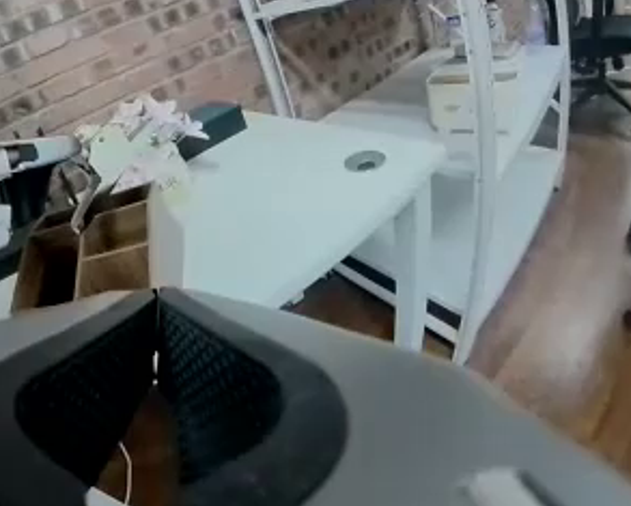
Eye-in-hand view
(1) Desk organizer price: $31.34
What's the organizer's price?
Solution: The desk organizer costs $31.34.
(2) Distance, pixel [302, 164] to pixel [425, 41] in cm? No need to be exact. Tell me briefly.
Solution: Roughly 119 cm in a straight line.
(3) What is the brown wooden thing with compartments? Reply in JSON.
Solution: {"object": "wooden organizer box"}
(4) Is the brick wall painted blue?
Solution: No, the brick wall isn't blue; it has reddish-brown and darker bricks.
(5) How far apart are the container at [82, 250] and pixel [261, 29] in real space, point to point in cm? No need to be exact. Answer in a sentence.
Solution: I get 75 cm.
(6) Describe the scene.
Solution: A white desk with a round cable hole stands against a brick wall, beside a white shelving unit on a wooden floor. A divided wooden box, pale flower-like items and a dark box are on the left. Grey and black parts, probably the gripper's, fill the foreground.
